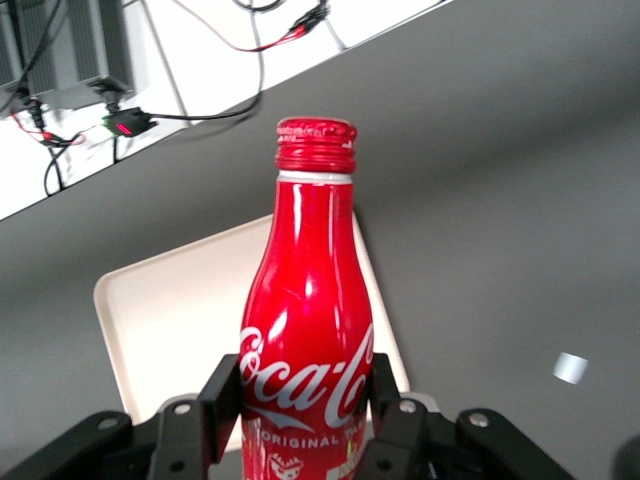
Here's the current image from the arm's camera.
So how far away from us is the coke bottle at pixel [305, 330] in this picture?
12 cm from the camera.
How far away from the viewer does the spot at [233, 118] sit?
Looks like 49 cm.
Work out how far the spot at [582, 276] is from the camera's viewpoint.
Around 42 cm.
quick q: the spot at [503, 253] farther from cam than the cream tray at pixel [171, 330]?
no
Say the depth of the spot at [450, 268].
Estimated at 44 cm.
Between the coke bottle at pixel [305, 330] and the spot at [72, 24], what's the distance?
They're about 60 cm apart.
